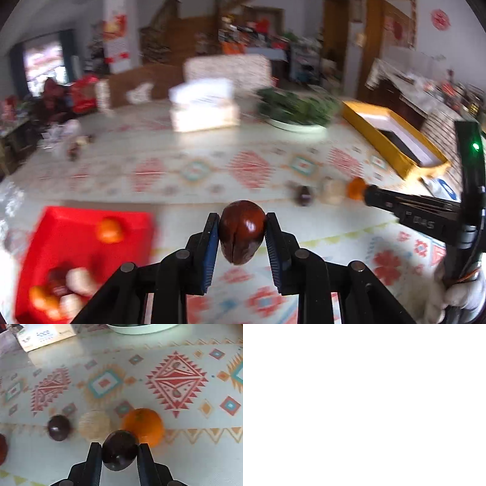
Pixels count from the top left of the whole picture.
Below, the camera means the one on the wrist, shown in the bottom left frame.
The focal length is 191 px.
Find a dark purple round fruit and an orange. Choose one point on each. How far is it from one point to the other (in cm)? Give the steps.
Dark purple round fruit: pixel (119, 454), depth ≈ 11.3 cm
Orange: pixel (145, 425), depth ≈ 14.9 cm
Difference across the image ≈ 2.5 cm
Depth difference = 14.9 - 11.3 = 3.6 cm
Total distance = √(difference across the image² + depth difference²) = √(2.5² + 3.6²) = 4.4 cm
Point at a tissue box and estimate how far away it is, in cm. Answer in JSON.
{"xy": [46, 330], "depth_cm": 37.0}
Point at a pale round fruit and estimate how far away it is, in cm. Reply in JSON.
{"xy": [94, 427], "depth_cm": 16.9}
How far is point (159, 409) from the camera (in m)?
0.192
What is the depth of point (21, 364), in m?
0.385
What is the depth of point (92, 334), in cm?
36.5
